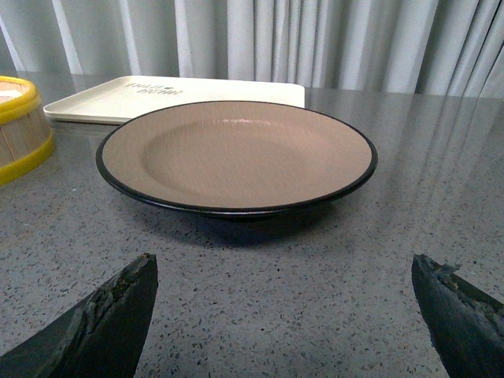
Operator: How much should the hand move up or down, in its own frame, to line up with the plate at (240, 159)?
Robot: 0.052 m down
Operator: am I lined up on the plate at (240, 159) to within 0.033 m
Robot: no
